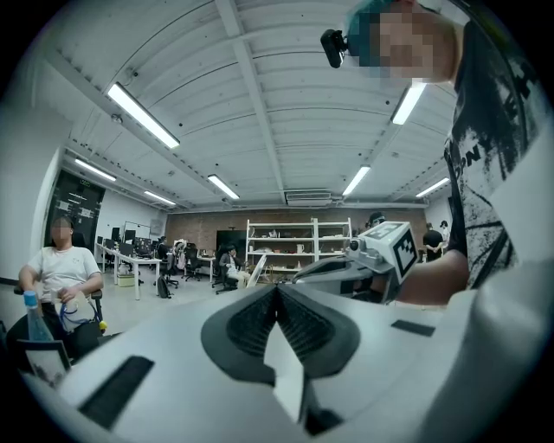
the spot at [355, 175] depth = 2.304 metres
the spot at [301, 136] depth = 1.922 metres
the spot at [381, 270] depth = 0.138 metres
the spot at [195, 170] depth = 2.789 metres
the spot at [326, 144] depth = 2.059 metres
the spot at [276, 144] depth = 2.147 metres
